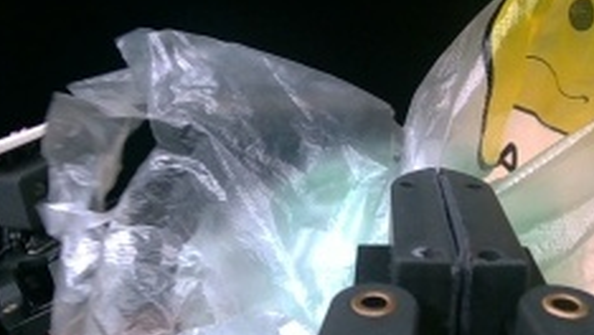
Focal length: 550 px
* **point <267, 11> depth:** 109cm
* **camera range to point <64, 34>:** 96cm
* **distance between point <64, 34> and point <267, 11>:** 35cm
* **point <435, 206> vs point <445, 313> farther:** point <435, 206>
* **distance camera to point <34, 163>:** 30cm
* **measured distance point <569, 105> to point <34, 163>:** 25cm
